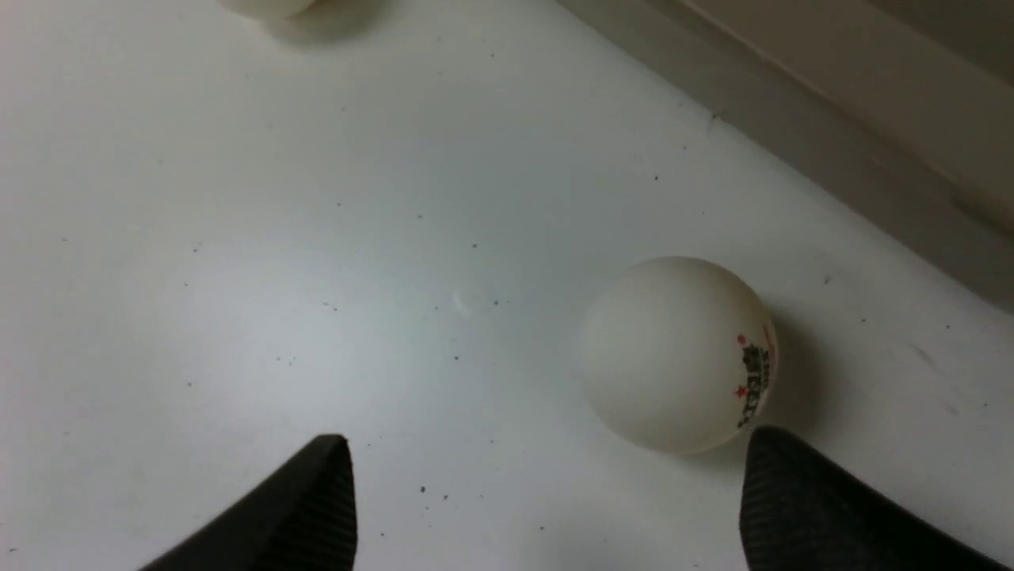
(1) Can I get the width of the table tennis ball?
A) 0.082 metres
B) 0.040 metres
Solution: B
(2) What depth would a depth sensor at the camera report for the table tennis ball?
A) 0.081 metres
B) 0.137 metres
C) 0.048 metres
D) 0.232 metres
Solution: B
